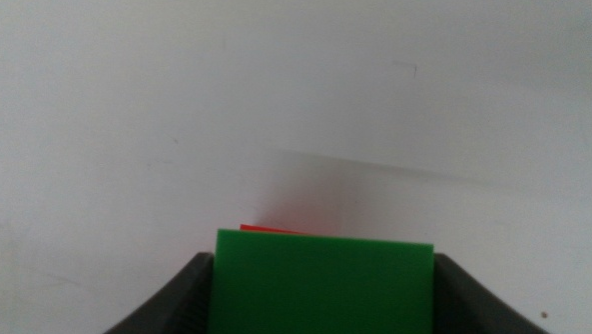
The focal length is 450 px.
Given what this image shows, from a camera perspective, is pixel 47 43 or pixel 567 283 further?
pixel 47 43

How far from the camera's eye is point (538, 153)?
0.26m

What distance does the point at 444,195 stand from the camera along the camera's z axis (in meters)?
0.25

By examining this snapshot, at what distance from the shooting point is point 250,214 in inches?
9.63

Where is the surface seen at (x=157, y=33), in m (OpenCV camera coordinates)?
(-0.082, -0.079, 0.267)

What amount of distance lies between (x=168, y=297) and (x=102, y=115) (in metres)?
0.19

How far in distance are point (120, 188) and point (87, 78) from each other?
0.07 metres

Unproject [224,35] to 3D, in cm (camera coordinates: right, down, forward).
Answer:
(-4.3, -7.8, 26.8)

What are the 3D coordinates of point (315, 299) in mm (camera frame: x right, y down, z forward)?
(5, 30, 103)

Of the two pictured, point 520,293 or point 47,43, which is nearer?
point 520,293

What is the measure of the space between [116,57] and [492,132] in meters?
0.22

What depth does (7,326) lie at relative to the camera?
0.23 metres

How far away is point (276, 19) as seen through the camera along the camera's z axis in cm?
27.1

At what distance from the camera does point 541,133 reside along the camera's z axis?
25.8 centimetres

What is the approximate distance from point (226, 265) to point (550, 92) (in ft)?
0.77

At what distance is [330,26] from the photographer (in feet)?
0.89

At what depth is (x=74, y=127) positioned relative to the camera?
253 millimetres

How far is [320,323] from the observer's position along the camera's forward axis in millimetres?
102

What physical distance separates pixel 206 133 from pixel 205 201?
1.53 inches

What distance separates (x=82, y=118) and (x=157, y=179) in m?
0.06
